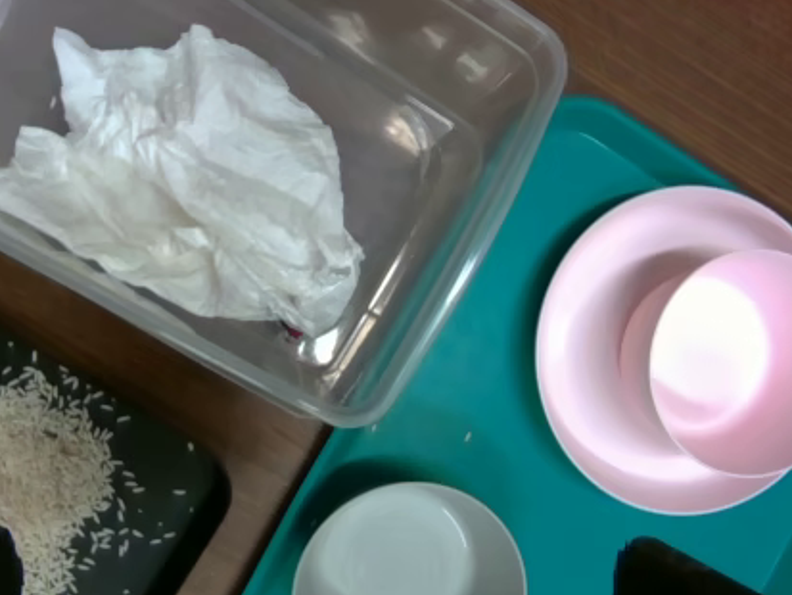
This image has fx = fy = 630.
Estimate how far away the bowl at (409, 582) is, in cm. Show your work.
Real span ~ 12.2 cm
Edges: (294, 584), (524, 584)
Span in the image = 524 - 294 = 230 px
Distance from the camera = focal length * real span / span in the image = 630 * 12.2 / 230 = 33.4 cm
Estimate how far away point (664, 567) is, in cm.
8.3
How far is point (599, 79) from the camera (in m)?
0.366
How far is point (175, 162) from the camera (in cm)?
28.8
